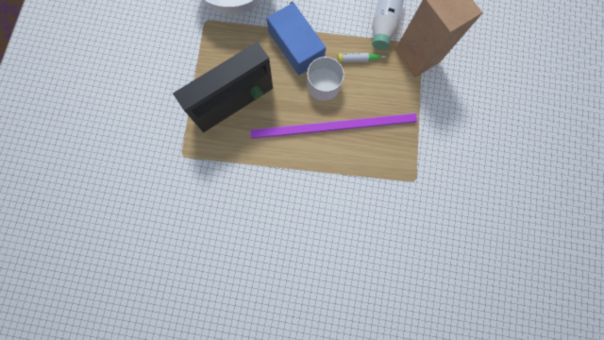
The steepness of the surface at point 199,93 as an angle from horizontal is 1°.
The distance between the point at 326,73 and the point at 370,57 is 3.3 inches.
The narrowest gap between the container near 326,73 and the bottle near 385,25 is 3.1 inches.
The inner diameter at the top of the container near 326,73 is 2.3 inches.
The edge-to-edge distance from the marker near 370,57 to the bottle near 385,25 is 0.4 inches.
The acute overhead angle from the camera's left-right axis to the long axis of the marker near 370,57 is 3°.
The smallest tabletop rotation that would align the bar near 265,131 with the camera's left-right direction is 6°.
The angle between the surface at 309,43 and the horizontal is 0°.
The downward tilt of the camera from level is 79°.
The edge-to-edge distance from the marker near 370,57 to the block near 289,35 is 0.9 inches.
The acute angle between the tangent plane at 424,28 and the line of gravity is 0°.
